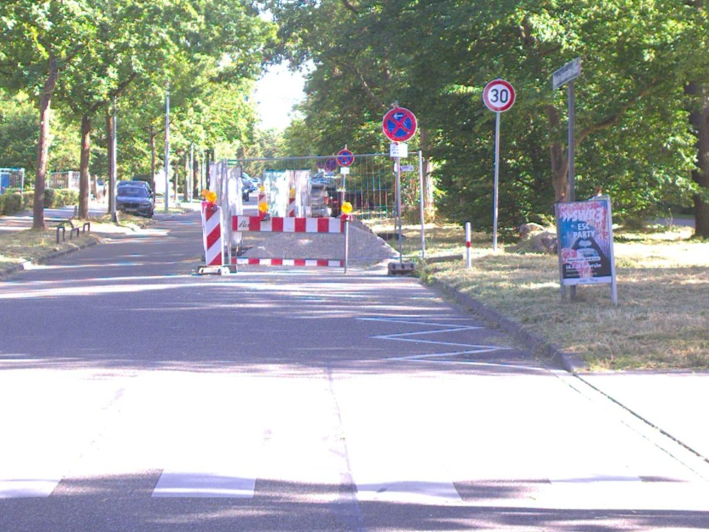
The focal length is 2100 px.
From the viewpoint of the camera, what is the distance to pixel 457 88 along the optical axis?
44.0m

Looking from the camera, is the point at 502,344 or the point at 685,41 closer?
the point at 502,344

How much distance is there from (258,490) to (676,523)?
2.06 metres

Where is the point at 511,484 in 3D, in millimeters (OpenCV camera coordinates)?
(805, 1110, 10782)

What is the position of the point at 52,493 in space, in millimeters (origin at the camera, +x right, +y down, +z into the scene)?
(-1475, 1101, 10241)

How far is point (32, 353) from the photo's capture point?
62.3 ft

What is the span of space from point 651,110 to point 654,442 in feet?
128

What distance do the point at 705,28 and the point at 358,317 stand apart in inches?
876

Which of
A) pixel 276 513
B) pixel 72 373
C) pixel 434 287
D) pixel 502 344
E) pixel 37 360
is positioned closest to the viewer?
pixel 276 513

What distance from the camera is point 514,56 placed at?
44.8 m

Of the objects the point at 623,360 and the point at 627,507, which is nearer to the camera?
the point at 627,507

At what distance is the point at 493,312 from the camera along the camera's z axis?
81.5 feet

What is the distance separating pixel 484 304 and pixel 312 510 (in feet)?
54.7

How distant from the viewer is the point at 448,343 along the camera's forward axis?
66.2 feet

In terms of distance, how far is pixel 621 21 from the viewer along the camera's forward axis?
43.8 m

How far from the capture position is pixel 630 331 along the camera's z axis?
1909cm

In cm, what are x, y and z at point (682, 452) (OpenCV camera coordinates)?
(190, 107, 1227)

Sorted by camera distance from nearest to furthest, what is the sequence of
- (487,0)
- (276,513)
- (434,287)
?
(276,513) < (434,287) < (487,0)

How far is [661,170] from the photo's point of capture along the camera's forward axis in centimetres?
4852

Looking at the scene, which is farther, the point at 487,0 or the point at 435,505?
the point at 487,0

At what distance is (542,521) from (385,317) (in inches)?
565

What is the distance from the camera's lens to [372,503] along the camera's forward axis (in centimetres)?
1006

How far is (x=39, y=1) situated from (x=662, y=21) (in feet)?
43.2
